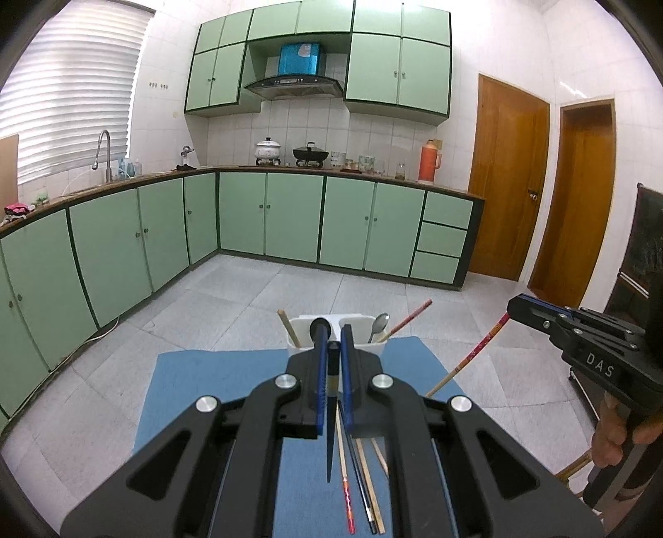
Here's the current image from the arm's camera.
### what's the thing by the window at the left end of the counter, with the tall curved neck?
it's a metal kitchen faucet.

### distance from the wooden chopstick seen at (289, 329) to the spoon seen at (379, 327)?
0.16 metres.

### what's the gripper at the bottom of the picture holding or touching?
it seems to be gripping a dark, thin utensil between its jaws.

### What is the distance between the camera and the point at (353, 180)?
1.72 metres.

### Give me the depth of the wooden chopstick seen at (289, 329).
0.29 metres.

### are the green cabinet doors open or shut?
they're shut

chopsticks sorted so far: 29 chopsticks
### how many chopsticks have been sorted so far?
29 chopsticks

### Camera-to-point at (233, 63) range?
1.52 metres.

